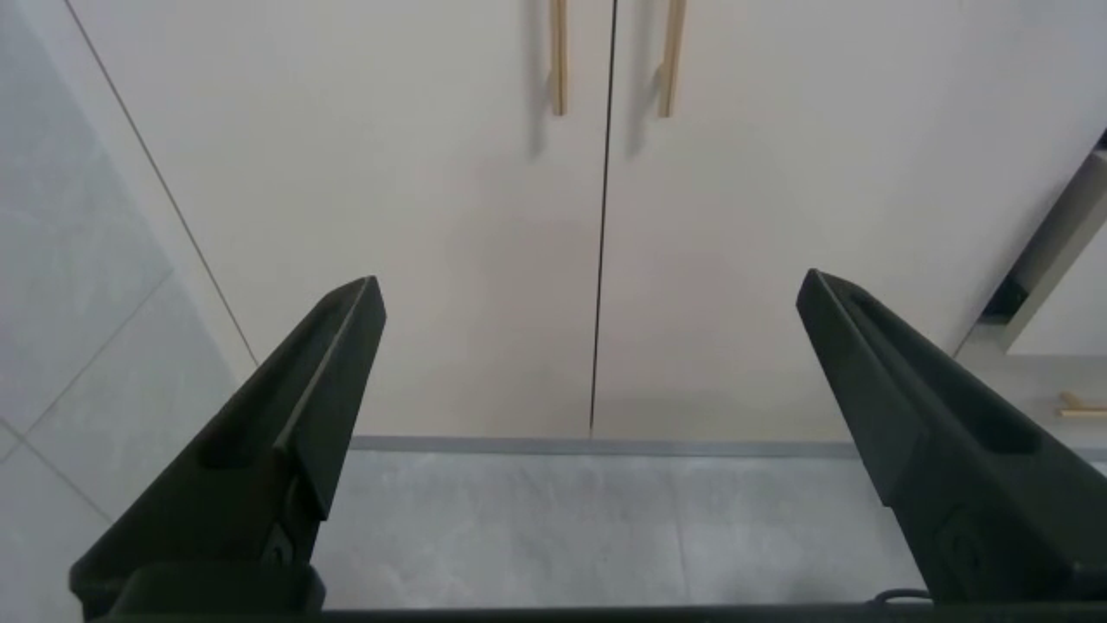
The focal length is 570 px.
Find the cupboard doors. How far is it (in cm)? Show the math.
Location: (727, 206)
Endpoints: (606, 220), (1040, 220)
Size in pixels = 1040 - 606 = 434 px
Actual size ≈ 41.3 cm
Distance from the camera = focal length × actual size / size in pixels = 570 × 41.3 / 434 = 54.2 cm
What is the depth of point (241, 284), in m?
0.595
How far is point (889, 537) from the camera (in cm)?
73.6
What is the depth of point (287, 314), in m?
0.623
